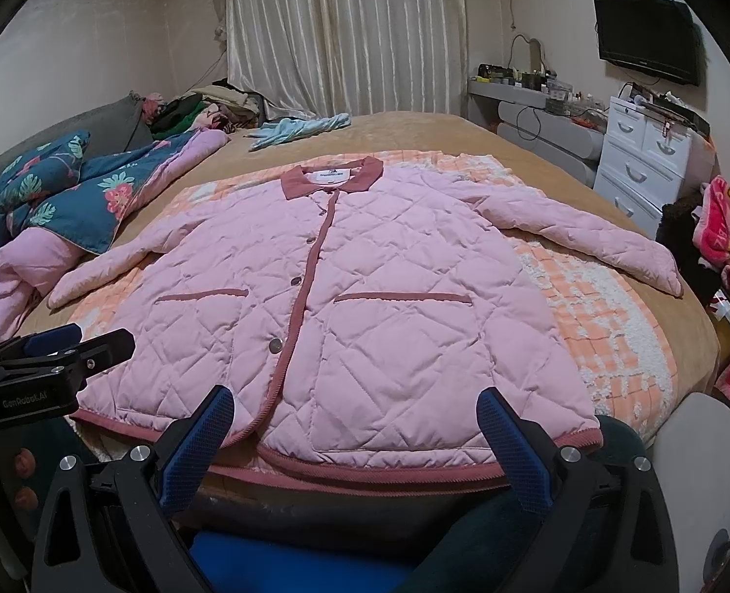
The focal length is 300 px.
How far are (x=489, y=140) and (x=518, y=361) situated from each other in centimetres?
108.1

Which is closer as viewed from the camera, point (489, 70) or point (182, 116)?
point (182, 116)

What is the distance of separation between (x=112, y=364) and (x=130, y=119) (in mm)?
2342

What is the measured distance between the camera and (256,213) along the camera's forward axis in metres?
0.540

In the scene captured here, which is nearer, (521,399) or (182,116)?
(521,399)

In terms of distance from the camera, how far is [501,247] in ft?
1.214

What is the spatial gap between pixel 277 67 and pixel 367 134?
6.406 ft

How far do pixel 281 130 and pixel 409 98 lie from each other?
1844 millimetres

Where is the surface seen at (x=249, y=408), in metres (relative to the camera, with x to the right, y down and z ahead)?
(-0.098, 0.095, 0.228)

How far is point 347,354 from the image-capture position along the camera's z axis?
0.257 m

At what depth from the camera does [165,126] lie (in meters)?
1.592

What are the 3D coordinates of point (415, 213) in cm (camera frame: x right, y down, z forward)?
(8.2, -13.5, 47.1)

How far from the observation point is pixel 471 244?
382mm

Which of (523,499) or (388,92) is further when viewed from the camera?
(388,92)

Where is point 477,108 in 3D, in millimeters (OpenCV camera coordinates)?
(1155, -1928, 2471)

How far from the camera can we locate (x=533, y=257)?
1.284 ft

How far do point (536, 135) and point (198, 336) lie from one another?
2.134m

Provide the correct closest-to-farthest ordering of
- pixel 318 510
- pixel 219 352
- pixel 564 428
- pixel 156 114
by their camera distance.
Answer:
pixel 564 428 → pixel 318 510 → pixel 219 352 → pixel 156 114

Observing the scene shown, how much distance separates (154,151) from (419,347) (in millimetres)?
1449

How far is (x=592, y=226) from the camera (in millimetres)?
423

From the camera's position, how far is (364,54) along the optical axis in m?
2.107

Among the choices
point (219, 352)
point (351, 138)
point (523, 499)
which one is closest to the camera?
point (523, 499)

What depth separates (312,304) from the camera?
12.51 inches
